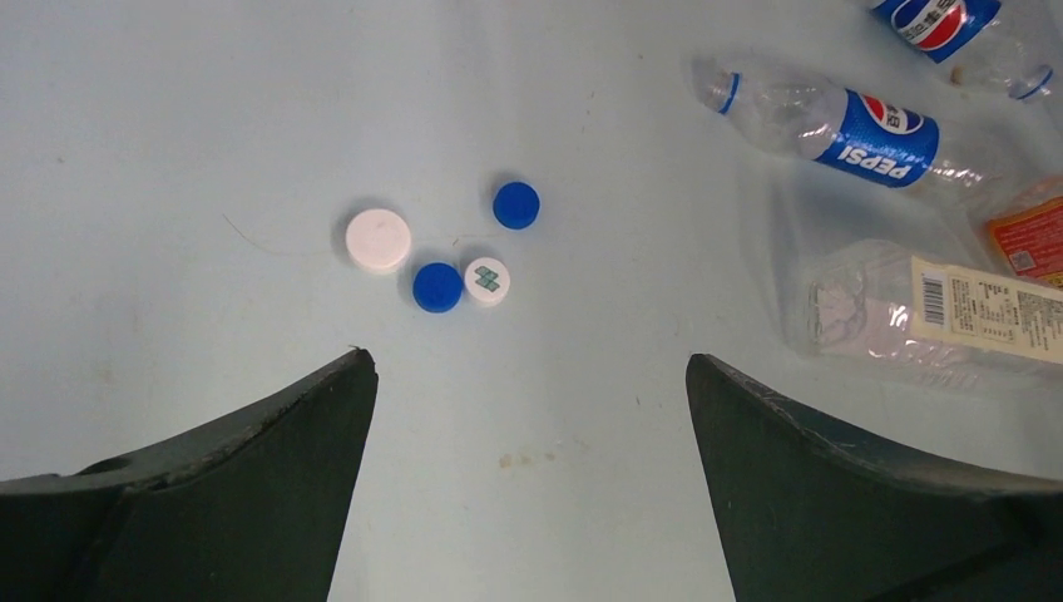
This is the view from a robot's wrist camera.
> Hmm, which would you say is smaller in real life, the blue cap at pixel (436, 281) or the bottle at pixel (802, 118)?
The blue cap.
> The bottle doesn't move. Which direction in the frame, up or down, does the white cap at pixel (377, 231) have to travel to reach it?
Up.
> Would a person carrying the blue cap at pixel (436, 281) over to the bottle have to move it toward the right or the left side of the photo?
Right.
